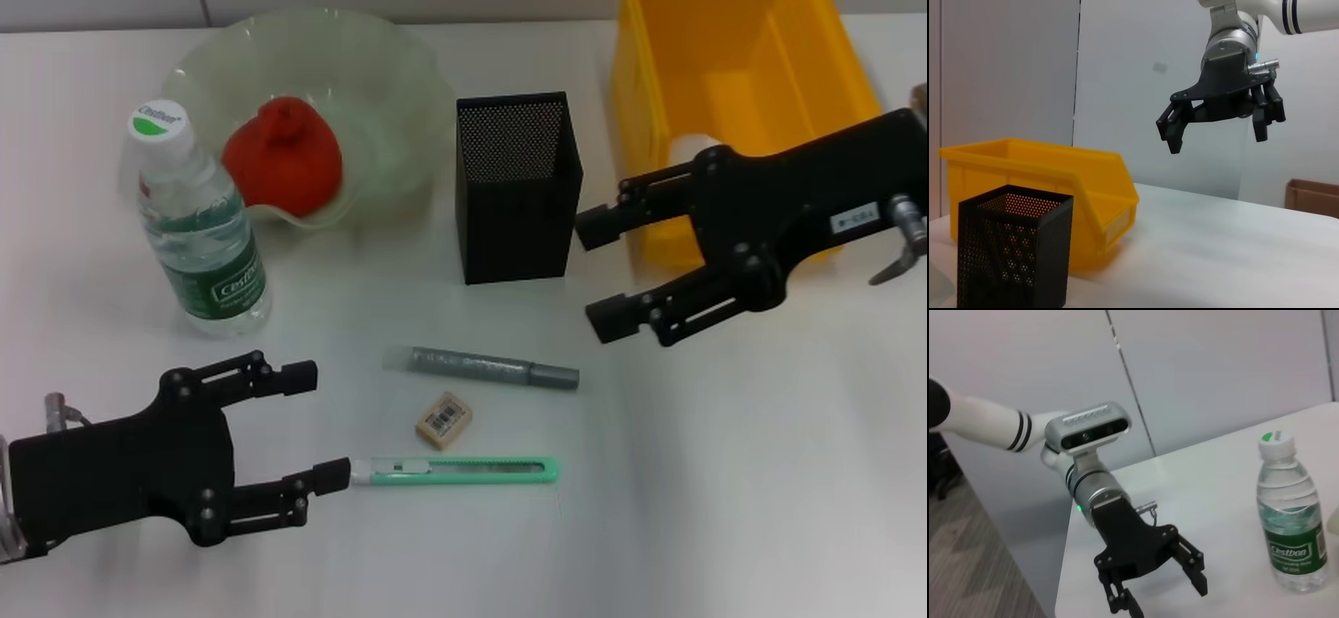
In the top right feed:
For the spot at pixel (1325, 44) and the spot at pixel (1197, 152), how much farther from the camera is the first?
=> ~1461 mm
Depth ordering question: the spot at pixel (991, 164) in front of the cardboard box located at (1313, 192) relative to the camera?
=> yes
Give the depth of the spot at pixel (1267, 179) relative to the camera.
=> ~2572 mm
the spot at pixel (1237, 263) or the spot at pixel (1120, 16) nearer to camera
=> the spot at pixel (1237, 263)
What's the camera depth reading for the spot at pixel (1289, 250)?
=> ~566 mm
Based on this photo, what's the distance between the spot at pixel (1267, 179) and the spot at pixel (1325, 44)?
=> ~884 mm
